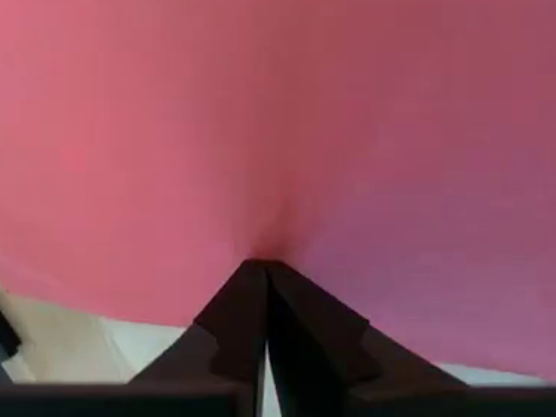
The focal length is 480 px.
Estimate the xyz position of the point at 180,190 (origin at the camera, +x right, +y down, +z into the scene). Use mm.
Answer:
(-22, -4, 104)

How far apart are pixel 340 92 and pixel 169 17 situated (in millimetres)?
35

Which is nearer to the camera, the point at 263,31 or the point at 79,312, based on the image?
the point at 263,31

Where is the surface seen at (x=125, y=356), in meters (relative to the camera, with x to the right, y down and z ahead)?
(-0.043, 0.042, 0.132)

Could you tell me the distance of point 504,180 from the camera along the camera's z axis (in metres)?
0.09

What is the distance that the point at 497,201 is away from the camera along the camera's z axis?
0.09 metres

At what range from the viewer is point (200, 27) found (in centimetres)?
8.8

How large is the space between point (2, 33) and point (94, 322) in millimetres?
77

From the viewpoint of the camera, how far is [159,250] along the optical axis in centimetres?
11.2

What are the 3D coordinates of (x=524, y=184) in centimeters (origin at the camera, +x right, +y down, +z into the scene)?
(4.3, -0.4, 8.9)

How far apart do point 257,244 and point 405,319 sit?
3.5cm

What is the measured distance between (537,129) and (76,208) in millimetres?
96

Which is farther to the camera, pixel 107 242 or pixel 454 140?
pixel 107 242

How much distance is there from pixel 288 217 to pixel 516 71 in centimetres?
4.8

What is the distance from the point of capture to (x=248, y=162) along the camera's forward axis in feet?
0.32

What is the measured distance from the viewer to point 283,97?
91 millimetres

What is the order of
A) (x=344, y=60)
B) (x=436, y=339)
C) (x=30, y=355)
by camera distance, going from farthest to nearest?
(x=30, y=355), (x=436, y=339), (x=344, y=60)

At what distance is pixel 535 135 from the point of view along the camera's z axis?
0.09 metres

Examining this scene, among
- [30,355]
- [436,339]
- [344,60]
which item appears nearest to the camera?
[344,60]

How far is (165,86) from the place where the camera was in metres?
0.09

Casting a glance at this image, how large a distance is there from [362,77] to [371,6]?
12mm

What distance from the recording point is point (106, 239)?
0.11 m

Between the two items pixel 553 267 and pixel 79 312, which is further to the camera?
pixel 79 312
